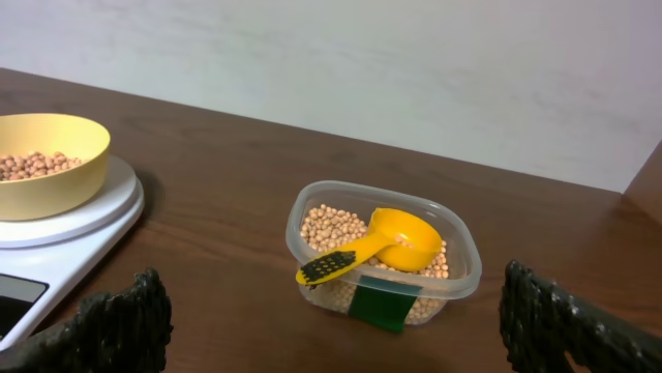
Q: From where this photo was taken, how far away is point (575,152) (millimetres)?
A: 630 millimetres
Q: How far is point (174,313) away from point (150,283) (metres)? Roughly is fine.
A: 0.20 metres
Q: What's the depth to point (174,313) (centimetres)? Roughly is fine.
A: 26 centimetres
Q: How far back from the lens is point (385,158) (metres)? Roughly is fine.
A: 0.58 metres
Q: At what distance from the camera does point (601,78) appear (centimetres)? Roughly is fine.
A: 56 centimetres
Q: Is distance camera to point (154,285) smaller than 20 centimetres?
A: yes
